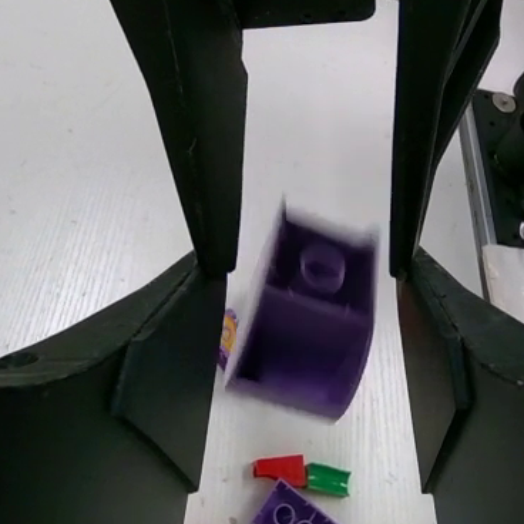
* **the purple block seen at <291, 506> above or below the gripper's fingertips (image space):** below
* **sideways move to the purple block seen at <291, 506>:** 2.0 cm to the left
